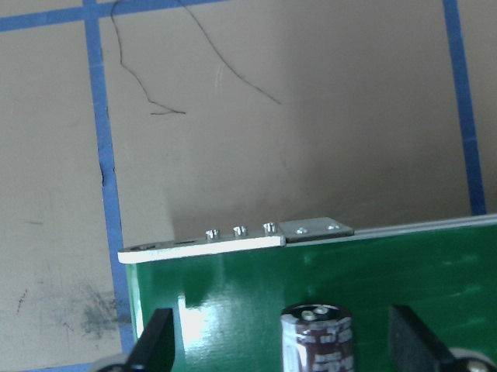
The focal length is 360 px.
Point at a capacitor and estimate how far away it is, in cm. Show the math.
Pixel: (318, 339)
Edge pixels: (282, 339), (352, 337)
Size in the image = √((352 - 282)² + (339 - 337)²) = 70 px
Real size ≈ 3.3 cm
Depth = focal length × real size / size in the image = 360 × 3.3 / 70 = 17.0 cm
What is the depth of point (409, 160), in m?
0.240
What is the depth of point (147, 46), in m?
0.244
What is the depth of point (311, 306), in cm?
17.2
